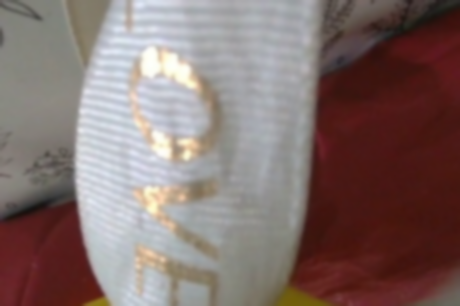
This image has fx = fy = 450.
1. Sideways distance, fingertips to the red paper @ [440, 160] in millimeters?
right by 49
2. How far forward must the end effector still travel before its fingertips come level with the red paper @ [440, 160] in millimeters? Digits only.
9
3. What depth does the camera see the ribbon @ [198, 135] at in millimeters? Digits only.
50
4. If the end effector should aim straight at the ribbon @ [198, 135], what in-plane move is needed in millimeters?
left by 1 / up by 49
